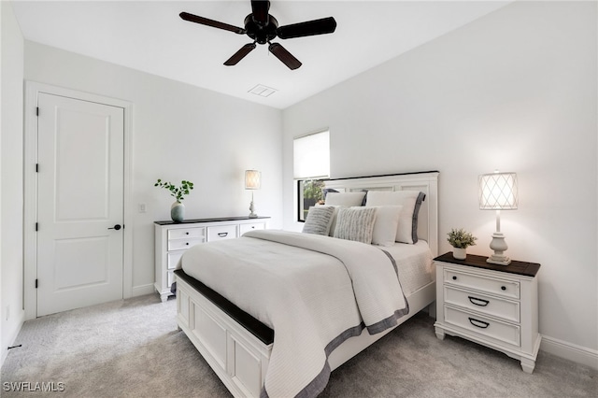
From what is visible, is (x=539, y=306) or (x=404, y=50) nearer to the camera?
(x=539, y=306)

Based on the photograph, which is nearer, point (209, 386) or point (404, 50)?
point (209, 386)

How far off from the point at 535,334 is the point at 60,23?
4877mm

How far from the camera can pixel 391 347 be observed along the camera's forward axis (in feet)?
6.81

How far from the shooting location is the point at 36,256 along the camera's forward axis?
2.68 metres

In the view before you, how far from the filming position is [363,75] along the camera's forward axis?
3387mm

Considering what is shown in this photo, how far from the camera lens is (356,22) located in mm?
2420

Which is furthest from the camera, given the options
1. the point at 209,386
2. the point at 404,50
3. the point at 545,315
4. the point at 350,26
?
the point at 404,50

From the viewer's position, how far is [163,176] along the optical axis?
137 inches

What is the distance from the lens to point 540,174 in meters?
2.06

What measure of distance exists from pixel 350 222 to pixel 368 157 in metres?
1.24

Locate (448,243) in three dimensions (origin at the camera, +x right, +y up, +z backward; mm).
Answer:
(1524, -454, -2619)

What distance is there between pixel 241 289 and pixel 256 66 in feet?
9.17

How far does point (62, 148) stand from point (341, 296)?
10.9 ft

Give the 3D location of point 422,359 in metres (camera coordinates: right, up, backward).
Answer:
(0.93, -1.20, -1.92)

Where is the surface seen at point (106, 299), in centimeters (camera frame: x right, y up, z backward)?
(-227, -119, -303)

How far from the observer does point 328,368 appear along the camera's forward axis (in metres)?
1.31

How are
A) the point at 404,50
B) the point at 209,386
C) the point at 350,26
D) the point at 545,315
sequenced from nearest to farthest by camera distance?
the point at 209,386 < the point at 545,315 < the point at 350,26 < the point at 404,50

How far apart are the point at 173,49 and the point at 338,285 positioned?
9.90ft

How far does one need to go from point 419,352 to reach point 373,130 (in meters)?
2.45

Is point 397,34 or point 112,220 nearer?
point 397,34

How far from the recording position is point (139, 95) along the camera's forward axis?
3.31m

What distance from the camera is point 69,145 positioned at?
9.36 feet
